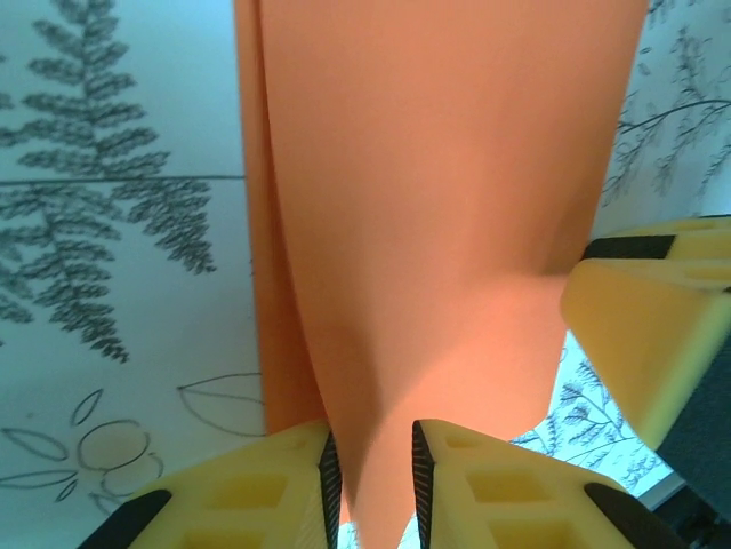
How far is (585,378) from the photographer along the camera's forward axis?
0.160 metres

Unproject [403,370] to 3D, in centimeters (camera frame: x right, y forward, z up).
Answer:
(0.8, 10.5, -2.2)

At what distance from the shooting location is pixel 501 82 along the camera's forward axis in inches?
3.55

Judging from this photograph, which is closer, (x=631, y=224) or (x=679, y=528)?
(x=631, y=224)

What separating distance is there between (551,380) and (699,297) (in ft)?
0.237

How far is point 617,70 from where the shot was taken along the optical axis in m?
0.107

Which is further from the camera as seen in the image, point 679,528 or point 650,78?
point 679,528

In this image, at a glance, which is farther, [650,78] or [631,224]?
[631,224]

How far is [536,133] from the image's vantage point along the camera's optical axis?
100 millimetres

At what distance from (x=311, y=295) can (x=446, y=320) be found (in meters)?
0.038

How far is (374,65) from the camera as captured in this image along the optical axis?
75mm

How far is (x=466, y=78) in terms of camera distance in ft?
0.280

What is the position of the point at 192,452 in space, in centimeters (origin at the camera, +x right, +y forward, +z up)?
(-3.4, 8.4, -3.4)

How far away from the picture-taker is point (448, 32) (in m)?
0.080

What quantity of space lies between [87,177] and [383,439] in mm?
84

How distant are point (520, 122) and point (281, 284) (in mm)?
62

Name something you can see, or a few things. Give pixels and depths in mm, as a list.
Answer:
- paper (434, 206): 93 mm

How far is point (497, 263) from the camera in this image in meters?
0.110
